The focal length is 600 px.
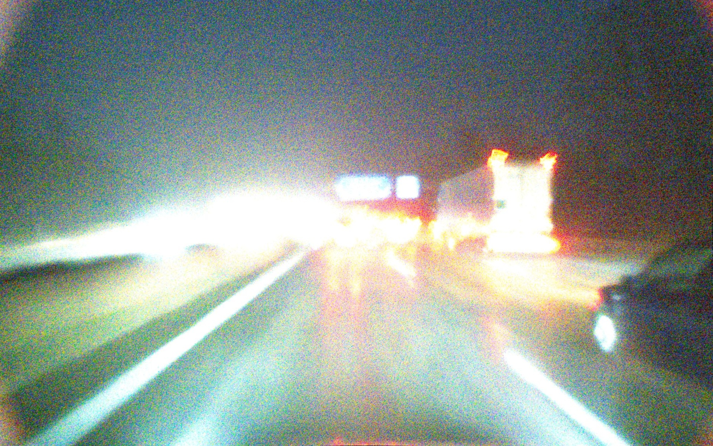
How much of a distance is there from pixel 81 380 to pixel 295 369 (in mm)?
2079

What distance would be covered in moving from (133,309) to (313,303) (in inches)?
139

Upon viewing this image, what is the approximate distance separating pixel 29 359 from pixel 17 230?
83.2m

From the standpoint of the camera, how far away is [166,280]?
1041 centimetres

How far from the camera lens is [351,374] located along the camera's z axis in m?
6.07

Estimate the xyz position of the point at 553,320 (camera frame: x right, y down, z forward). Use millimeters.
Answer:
(2981, 1499, 9333)

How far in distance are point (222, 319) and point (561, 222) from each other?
1901cm

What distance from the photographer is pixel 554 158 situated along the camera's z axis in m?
25.1

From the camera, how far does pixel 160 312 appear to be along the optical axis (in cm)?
935

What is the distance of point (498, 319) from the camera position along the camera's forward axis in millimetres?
9720

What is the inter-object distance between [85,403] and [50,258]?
5.06m

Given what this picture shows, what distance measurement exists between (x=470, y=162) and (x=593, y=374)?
19352 mm

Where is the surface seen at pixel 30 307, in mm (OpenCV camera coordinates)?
(-3318, 835, 5989)

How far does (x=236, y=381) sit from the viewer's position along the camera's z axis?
18.8ft

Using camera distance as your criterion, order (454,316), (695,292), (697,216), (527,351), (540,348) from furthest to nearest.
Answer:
(697,216) → (454,316) → (540,348) → (527,351) → (695,292)

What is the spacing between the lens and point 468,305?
11.1 m

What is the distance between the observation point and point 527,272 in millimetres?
25152

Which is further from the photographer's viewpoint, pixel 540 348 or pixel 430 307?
pixel 430 307

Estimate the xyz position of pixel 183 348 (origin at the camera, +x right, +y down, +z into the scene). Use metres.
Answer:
(-2.16, 1.48, 7.22)

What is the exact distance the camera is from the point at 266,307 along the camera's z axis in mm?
10646

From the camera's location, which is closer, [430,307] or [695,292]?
[695,292]

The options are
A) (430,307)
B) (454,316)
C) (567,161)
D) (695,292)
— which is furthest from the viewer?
(567,161)

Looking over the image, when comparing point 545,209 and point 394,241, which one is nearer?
point 545,209
